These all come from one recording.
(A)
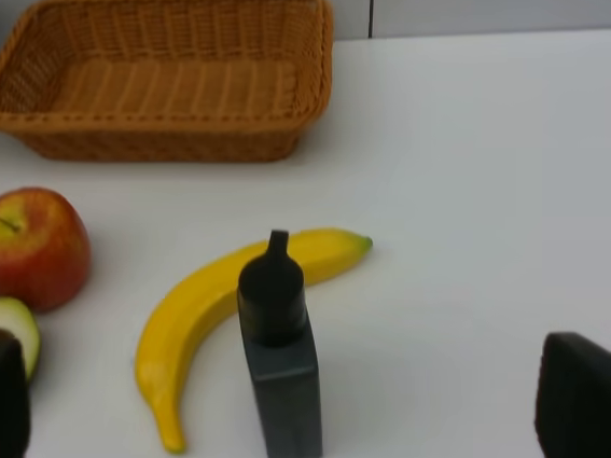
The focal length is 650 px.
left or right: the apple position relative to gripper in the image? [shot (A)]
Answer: left
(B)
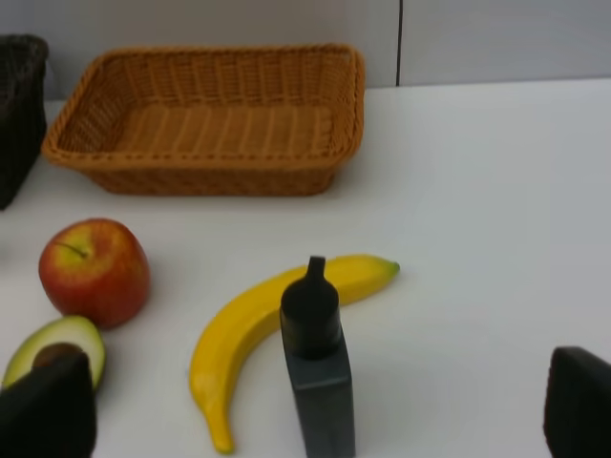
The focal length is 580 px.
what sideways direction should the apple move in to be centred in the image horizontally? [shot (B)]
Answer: right
